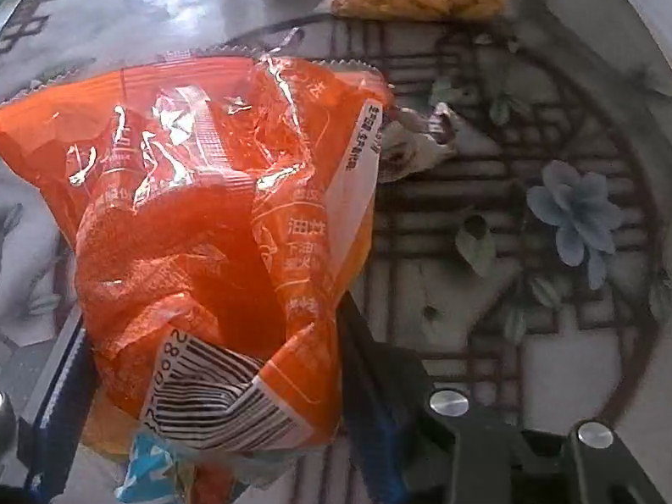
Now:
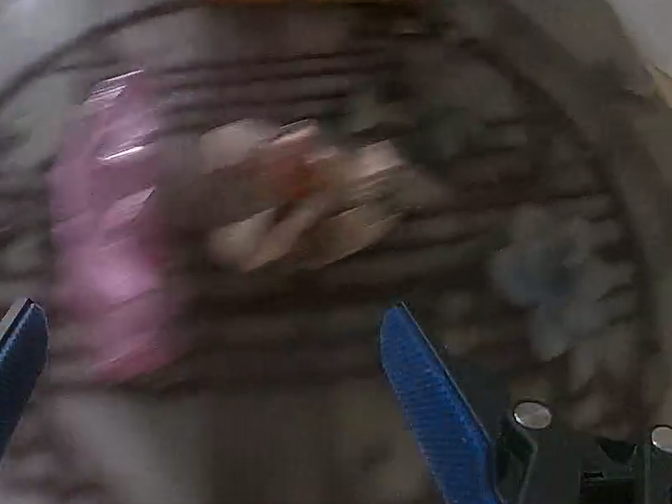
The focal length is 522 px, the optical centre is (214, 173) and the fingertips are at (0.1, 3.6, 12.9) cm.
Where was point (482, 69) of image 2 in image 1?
[533, 69]
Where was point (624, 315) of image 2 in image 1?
[633, 246]
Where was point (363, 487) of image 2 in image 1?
[420, 333]
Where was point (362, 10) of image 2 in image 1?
[447, 27]
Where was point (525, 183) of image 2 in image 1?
[558, 146]
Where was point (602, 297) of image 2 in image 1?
[615, 229]
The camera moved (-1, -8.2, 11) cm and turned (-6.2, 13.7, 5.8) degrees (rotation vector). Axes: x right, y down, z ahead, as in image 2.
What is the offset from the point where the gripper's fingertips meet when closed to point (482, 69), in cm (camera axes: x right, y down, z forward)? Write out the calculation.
In image 1: (533, 69)
Lens distortion: too large to triangulate
Depth: about 29.0 cm
Right of the camera: about 16.7 cm
Down from the camera: about -6.5 cm
Offset = (right, down, depth) - fingertips = (16.7, -6.5, 29.0) - (0.1, 3.6, 12.9) = (16.6, -10.1, 16.1) cm
Between the fingers? no
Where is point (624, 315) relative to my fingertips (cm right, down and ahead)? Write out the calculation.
In image 1: (633, 246)
Lens distortion: noticeable, but triangulation still works here
Without the rotation = (633, 246) rotated by (6.2, -13.7, -5.8) degrees = (458, 152)
Shift in x = 458 - 624 = -166 px
Pixels from centre = 458 - 214 = 244 px
Depth = (focal length * move right - pixels from centre * move ahead) / shift = (522 * (-1) - 244 * 11) / (-166) = (-522 - 2684) / (-166) = -3206 / (-166) = 19.3 cm
Right of the camera: about 20.5 cm
Down from the camera: about 7.1 cm
Offset = (right, down, depth) - fingertips = (20.5, 7.1, 19.3) - (0.1, 3.6, 12.9) = (20.4, 3.5, 6.4) cm
Between the fingers? no
